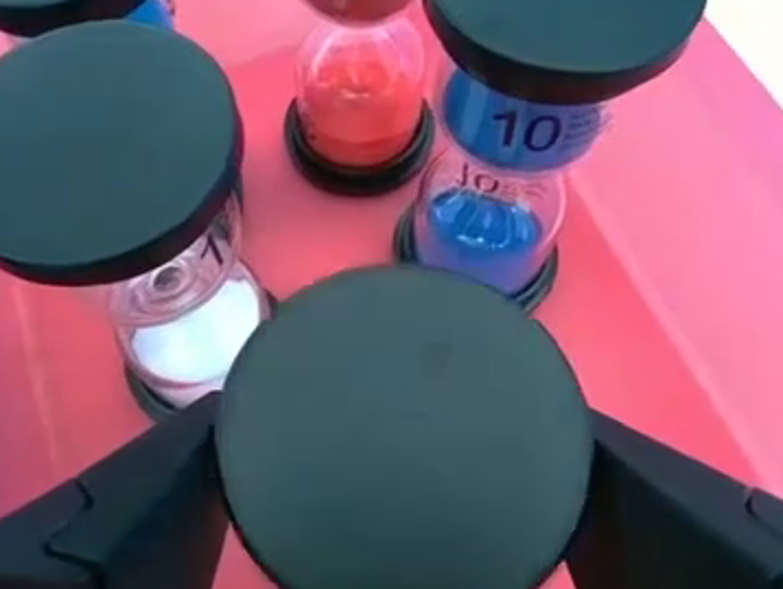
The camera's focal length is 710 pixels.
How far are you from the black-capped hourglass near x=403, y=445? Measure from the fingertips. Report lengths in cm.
3.0
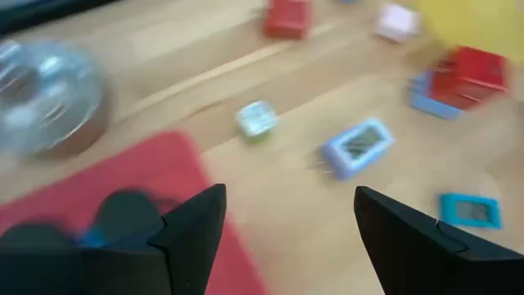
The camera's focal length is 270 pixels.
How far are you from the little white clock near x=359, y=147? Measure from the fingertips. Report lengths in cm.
20.3
